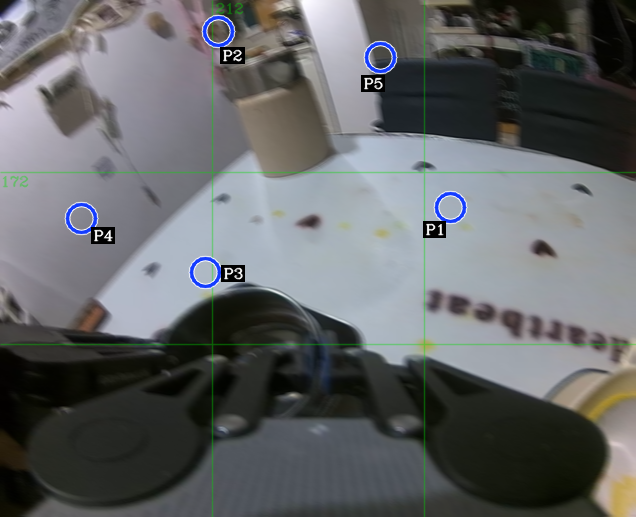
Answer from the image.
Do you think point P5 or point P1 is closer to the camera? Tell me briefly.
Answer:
Going with point P1.
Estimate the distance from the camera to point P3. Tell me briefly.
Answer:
Roughly 403 millimetres from the viewpoint.
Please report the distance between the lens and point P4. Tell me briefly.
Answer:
Estimated at 738 millimetres.
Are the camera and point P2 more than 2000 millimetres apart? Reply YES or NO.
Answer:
NO
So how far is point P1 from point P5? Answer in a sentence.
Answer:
They're about 1991 millimetres apart.
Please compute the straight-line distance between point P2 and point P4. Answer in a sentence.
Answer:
My estimate is 883 millimetres.
